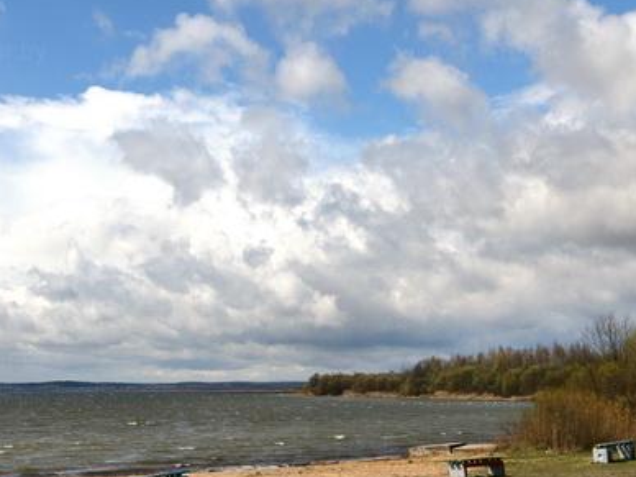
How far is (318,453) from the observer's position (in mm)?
49145

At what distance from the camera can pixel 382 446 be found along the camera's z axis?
5361 centimetres

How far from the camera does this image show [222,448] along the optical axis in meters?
52.9

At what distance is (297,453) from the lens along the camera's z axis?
162ft

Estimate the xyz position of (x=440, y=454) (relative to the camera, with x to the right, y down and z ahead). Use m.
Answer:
(5.21, 9.38, 42.35)

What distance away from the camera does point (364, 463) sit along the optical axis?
39.6 m

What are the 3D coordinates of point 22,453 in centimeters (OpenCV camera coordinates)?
(-1543, 1122, 4886)

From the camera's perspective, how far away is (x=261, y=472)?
36055 mm

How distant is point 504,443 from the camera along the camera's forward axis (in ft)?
128

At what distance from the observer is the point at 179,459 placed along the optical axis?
44662 mm

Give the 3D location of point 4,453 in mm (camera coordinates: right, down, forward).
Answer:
(-16291, 11173, 48551)

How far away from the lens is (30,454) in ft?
157
